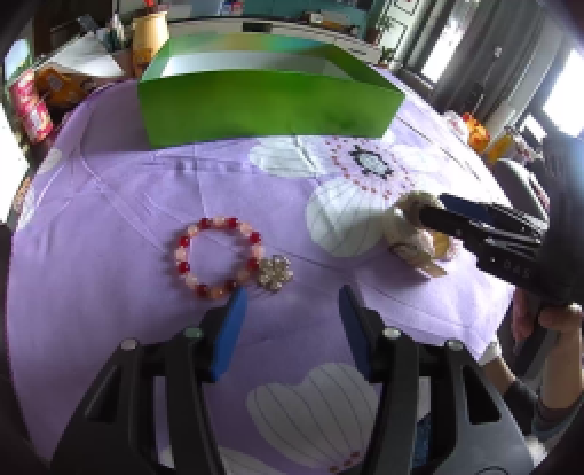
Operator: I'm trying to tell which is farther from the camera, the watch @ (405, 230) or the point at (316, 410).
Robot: The watch @ (405, 230).
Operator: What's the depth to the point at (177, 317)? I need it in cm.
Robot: 11.5 cm.
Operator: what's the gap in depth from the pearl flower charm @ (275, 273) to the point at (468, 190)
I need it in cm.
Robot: 13.3 cm.
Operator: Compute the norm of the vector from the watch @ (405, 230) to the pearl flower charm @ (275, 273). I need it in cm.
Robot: 11.0 cm.
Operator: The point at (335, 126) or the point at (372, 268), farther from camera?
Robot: The point at (335, 126).
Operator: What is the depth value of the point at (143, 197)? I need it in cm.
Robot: 14.9 cm.
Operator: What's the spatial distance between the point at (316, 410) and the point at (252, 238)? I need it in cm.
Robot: 12.0 cm.
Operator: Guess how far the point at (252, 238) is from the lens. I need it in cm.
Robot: 15.0 cm.
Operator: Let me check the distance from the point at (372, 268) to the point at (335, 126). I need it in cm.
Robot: 16.0 cm.
